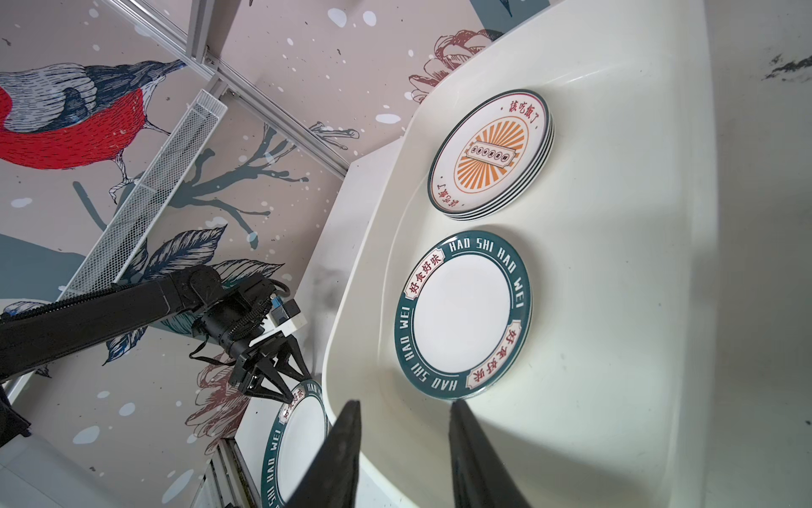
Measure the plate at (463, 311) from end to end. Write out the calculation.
Physical size ~ 17.7 cm
Opposite edges: (441, 398), (485, 231)
Size in pixels = sqrt((485 - 441)**2 + (398 - 231)**2) = 173 px
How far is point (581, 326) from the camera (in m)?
0.245
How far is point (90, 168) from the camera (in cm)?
55.2
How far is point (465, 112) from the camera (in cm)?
45.2
